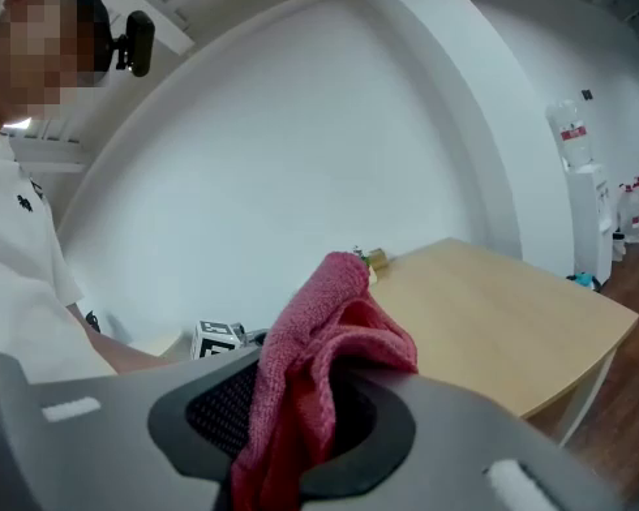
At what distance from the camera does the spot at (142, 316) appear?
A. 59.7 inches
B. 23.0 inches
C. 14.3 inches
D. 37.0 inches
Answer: A
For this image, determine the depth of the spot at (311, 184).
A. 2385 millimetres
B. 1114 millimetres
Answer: B
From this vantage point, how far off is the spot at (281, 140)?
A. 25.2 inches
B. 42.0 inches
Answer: B
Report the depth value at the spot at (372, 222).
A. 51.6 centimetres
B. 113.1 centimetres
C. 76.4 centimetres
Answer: B
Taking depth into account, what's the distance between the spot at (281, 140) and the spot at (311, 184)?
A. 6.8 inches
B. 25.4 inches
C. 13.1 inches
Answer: C
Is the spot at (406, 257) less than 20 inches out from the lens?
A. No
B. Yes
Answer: A
